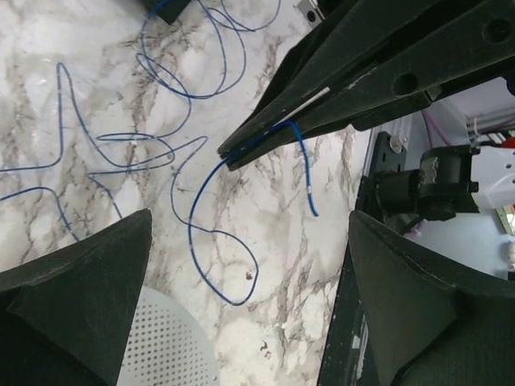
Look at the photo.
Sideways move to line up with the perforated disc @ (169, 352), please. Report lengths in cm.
left 6.5cm

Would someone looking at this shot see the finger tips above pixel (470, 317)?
yes

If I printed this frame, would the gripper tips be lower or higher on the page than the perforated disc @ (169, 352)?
higher

